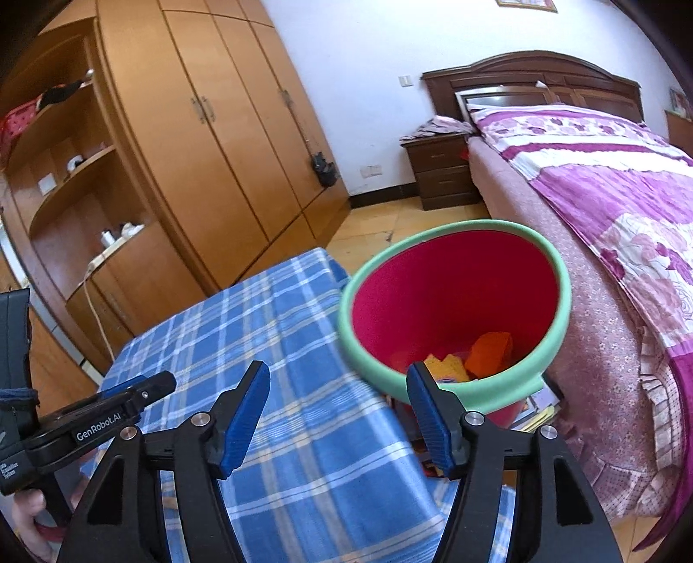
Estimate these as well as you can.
(1) How far back from the lens is the bin at (x=455, y=303) (centimetres)?
Solution: ~39.2 cm
(2) From the camera's viewpoint, is the point at (x=126, y=283) closer in than the point at (x=373, y=324)? (yes/no)
Solution: No
(3) What's the camera depth reading for the point at (x=367, y=255) (centimetres)?
Solution: ~159.2 cm
(4) please estimate depth for the point at (x=245, y=388)
Measure in centimetres.
Solution: ~9.4 cm
